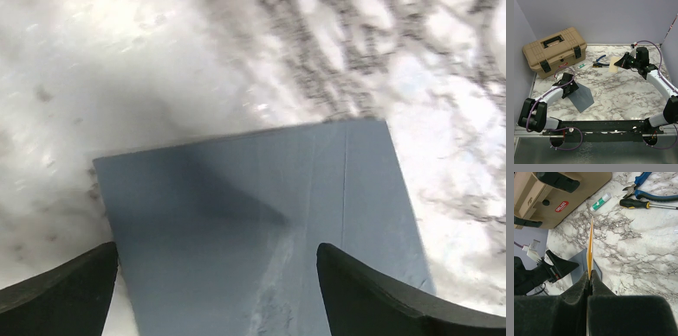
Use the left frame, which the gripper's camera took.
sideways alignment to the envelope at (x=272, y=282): Right: 1.1 in.
